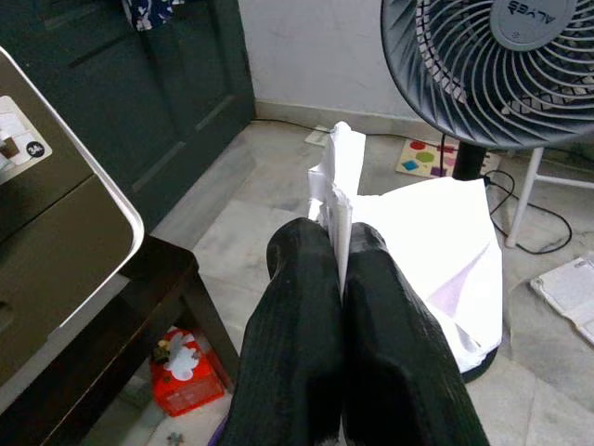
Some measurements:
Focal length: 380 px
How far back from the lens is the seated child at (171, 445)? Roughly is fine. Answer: No seated child in view, so I can't say.
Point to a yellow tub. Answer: I can't spot any yellow tub.
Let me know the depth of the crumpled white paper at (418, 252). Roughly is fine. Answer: 0.13 m
